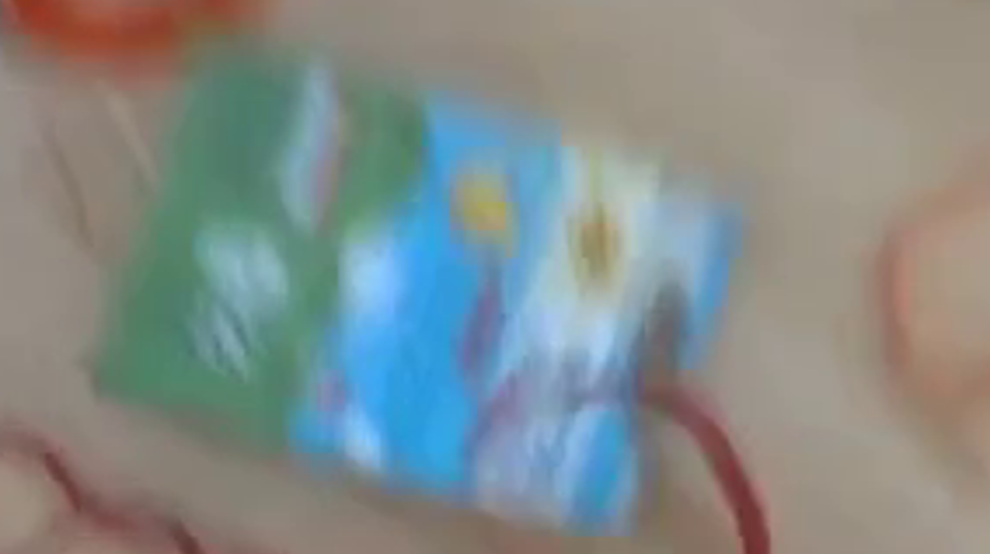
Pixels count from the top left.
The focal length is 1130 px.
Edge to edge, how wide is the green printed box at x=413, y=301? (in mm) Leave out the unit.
104
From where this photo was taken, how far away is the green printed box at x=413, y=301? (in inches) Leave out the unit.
8.6
